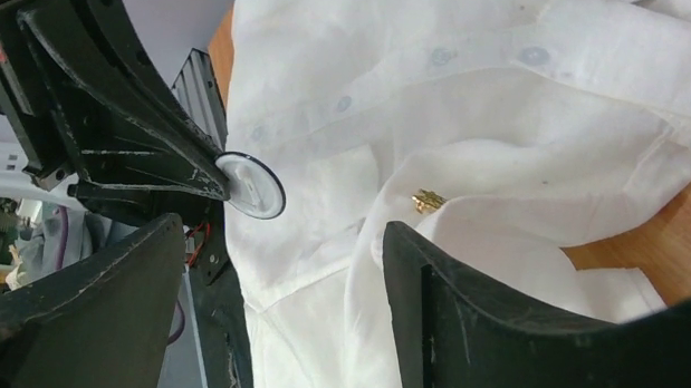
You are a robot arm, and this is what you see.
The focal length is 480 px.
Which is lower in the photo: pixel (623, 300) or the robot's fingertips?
In the photo, pixel (623, 300) appears lower than the robot's fingertips.

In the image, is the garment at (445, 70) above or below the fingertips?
In the image, the garment at (445, 70) is above the fingertips.

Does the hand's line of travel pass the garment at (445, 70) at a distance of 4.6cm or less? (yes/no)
no

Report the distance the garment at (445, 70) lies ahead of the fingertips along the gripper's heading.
Still 14.9cm.

